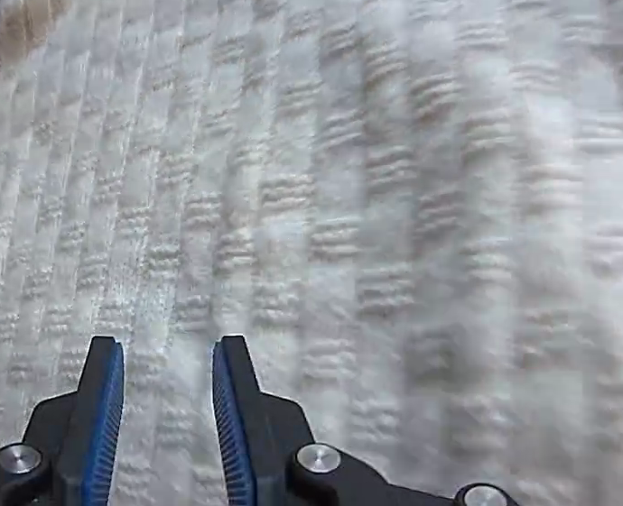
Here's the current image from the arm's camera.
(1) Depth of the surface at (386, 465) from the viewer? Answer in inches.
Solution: 4.9 in.
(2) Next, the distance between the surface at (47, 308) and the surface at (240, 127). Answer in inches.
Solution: 4.0 in.
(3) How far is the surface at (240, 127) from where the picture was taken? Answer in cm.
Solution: 18.6 cm.
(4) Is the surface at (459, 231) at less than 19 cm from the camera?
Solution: Yes.
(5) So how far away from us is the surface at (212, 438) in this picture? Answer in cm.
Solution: 14.7 cm.
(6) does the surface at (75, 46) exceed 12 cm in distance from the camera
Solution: Yes.
